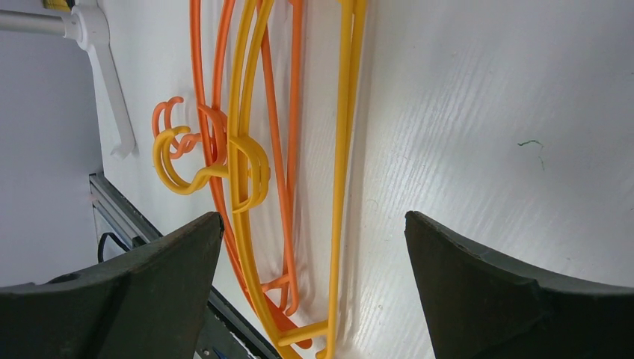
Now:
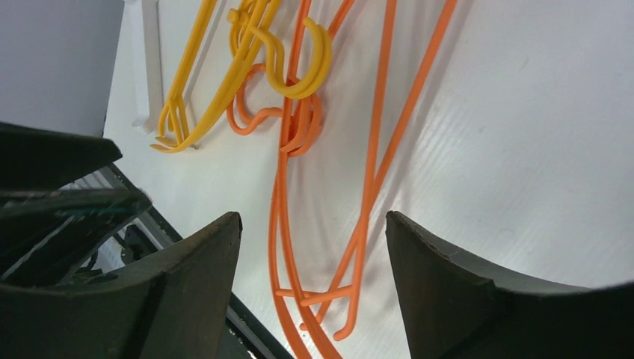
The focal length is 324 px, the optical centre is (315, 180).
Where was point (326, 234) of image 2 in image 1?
[256, 224]
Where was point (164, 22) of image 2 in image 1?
[116, 62]
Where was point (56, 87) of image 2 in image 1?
[58, 132]
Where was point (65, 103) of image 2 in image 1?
[69, 144]
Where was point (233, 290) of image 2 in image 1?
[211, 282]
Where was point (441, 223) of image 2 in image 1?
[327, 201]
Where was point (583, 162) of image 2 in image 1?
[408, 130]
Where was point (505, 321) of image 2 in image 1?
on the gripper
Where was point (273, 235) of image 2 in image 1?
hidden
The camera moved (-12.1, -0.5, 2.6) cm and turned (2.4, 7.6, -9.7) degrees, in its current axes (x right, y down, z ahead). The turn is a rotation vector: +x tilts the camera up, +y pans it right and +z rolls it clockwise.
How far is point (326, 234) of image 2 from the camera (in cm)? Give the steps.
Match in image 1: (256, 224)
Lens distortion: small
With the camera's turn undone = (256, 224) rotated by (-2.4, -7.6, 9.7) degrees = (202, 225)
Shift in x = 202 − 326 = -124 px
Pixels from centre = 202 − 315 = -113 px
Depth = (focal length × move right − pixels from centre × move ahead) / shift = (324 × (-12.1) − (-113) × 2.6) / (-124) = (-3920.4 − (-293.8)) / (-124) = -3626.6 / (-124) = 29.2 cm
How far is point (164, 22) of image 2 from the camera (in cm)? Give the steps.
Match in image 1: (116, 62)
Lens distortion: small
With the camera's turn undone = (116, 62) rotated by (-2.4, -7.6, 9.7) degrees = (80, 29)
Shift in x = 80 − 164 = -84 px
Pixels from centre = 80 − 315 = -235 px
Depth = (focal length × move right − pixels from centre × move ahead) / shift = (324 × (-12.1) − (-235) × 2.6) / (-84) = (-3920.4 − (-611)) / (-84) = -3309.4 / (-84) = 39.4 cm
